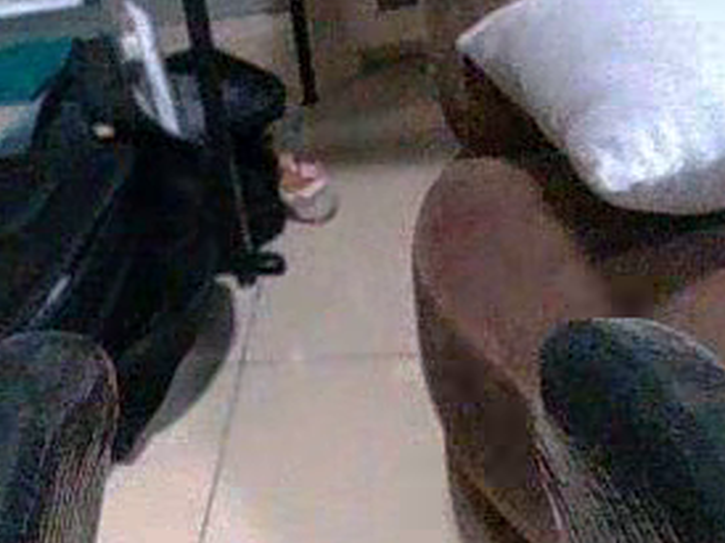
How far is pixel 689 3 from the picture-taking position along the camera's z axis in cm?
66.7

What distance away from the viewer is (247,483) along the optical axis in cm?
112.3

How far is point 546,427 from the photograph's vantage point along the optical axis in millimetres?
107

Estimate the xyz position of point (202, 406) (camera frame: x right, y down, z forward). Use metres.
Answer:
(-0.185, 0.155, 1.239)

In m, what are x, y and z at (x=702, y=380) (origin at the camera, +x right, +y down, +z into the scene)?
(0.026, 0.008, 0.088)

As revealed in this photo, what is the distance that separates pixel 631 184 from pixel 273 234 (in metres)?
0.96

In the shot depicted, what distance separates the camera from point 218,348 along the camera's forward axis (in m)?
1.33

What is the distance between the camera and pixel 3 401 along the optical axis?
0.265ft

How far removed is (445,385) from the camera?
0.80 metres

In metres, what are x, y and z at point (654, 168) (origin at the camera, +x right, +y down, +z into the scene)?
(0.153, -0.055, 0.600)

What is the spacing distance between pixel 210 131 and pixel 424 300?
63.6 centimetres

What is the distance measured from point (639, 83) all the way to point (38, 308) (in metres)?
0.62

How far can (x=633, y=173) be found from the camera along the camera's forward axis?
1.958ft

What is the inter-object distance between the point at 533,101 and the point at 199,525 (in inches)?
23.14

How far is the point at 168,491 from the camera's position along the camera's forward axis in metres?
1.13

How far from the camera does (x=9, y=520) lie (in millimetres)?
67
